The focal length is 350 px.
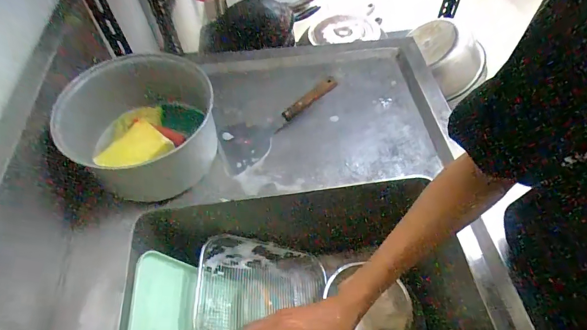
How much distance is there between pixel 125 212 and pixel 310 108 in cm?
37.2

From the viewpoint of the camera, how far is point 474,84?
1001 millimetres

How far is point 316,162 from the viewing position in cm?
62.6

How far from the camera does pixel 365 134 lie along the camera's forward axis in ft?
2.149

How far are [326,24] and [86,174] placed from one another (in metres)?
0.809

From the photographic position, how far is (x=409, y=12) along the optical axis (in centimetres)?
134.8

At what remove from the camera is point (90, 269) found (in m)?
0.536

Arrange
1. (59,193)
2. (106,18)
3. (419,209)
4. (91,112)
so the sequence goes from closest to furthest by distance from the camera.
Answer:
(419,209), (59,193), (91,112), (106,18)

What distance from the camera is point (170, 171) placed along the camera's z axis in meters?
0.578

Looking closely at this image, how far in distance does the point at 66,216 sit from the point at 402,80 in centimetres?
67.1

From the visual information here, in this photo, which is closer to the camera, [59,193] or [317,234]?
[59,193]

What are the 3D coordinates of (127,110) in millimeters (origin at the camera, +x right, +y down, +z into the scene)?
(-297, -98, 621)

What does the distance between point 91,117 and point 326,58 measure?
473mm

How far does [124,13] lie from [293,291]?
3.057ft

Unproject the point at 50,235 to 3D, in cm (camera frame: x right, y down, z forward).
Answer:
(-35.6, 10.4, 51.0)

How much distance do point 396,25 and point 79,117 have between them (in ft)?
3.838

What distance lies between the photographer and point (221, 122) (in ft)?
2.193

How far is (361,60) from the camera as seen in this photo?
77.5 centimetres

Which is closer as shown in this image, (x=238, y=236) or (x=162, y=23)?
(x=238, y=236)

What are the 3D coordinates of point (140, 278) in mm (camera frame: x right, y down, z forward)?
(-255, 189, 578)

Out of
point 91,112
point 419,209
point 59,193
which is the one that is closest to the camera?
point 419,209

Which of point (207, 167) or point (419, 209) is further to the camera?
point (207, 167)

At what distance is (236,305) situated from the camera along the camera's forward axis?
705 mm
